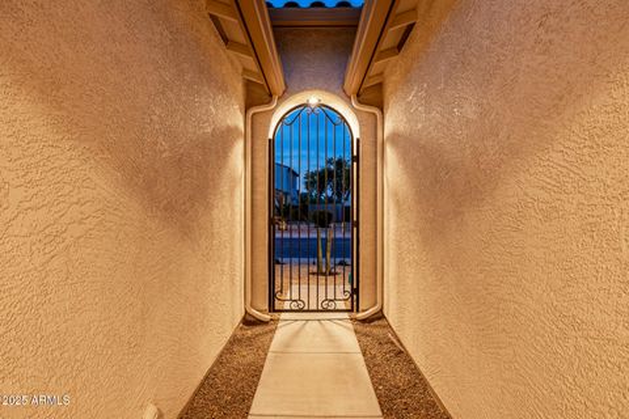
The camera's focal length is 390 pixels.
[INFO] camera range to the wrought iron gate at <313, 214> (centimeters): 436.7
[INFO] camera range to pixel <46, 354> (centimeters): 140.7
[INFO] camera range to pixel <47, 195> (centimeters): 140.6
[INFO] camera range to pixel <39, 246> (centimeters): 138.6
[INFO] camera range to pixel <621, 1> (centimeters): 130.8
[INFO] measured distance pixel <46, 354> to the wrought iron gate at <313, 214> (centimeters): 315.1
